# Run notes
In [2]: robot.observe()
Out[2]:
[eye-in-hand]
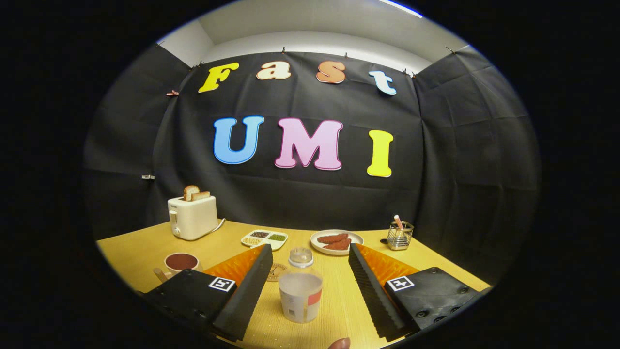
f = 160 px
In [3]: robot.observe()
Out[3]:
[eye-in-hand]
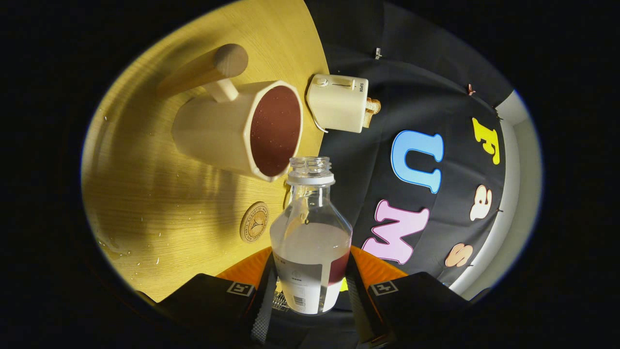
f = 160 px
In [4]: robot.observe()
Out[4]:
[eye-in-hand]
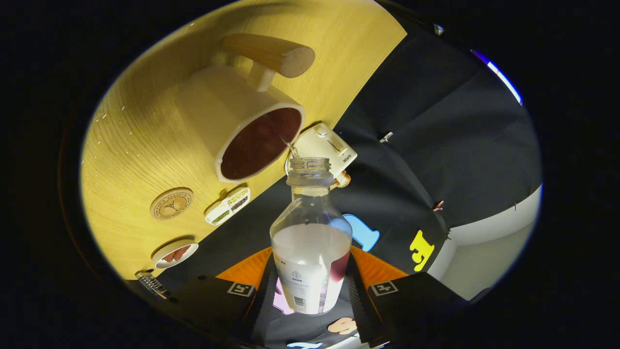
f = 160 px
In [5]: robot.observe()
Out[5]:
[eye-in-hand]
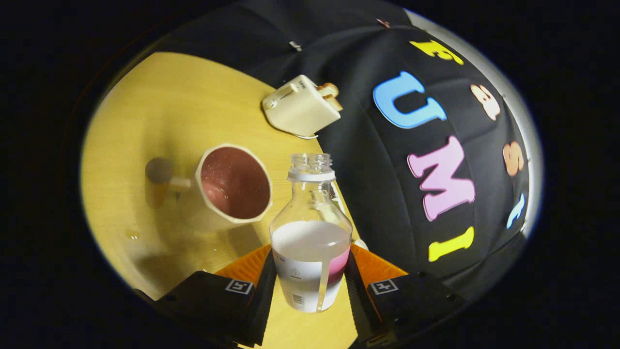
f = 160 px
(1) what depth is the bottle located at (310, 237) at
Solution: 9.3 cm
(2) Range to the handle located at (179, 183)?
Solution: 8.6 cm
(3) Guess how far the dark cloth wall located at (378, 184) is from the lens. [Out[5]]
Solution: 65.2 cm
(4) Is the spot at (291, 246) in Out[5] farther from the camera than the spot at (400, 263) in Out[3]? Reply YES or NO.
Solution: NO
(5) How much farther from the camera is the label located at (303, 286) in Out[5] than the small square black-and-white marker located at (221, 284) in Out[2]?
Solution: 3.5 cm
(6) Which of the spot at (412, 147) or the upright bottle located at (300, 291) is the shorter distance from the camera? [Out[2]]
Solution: The upright bottle located at (300, 291)
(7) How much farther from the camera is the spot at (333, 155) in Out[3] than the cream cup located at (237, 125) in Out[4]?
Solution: 65.5 cm
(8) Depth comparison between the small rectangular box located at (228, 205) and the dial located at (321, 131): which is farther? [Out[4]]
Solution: The dial
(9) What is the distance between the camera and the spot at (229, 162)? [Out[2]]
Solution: 77.5 cm
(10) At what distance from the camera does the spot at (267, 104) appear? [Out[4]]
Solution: 7.2 cm
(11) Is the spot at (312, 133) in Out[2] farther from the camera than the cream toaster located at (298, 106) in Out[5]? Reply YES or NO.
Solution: YES
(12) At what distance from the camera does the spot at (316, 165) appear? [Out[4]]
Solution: 9.8 cm
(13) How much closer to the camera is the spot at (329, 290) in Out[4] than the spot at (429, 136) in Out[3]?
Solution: 53.7 cm
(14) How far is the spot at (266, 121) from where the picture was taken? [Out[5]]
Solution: 43.6 cm
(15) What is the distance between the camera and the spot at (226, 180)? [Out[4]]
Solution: 9.2 cm
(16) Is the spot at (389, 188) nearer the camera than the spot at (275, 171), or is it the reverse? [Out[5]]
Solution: The spot at (275, 171)
